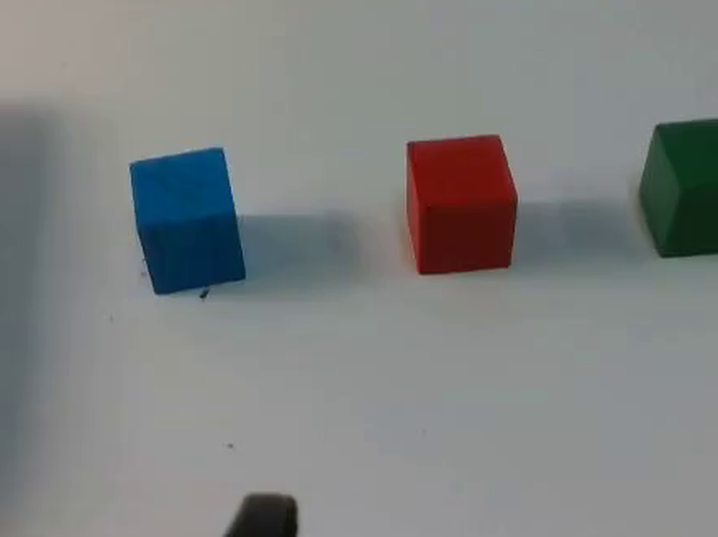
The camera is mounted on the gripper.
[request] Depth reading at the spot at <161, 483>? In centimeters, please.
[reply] About 43.6 cm
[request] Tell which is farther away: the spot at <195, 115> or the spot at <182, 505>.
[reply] The spot at <195, 115>
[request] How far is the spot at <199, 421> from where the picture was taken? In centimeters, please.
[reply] About 45.7 cm
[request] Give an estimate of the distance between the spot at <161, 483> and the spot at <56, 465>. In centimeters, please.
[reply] About 4.9 cm
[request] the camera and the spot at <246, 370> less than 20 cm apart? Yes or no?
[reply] No
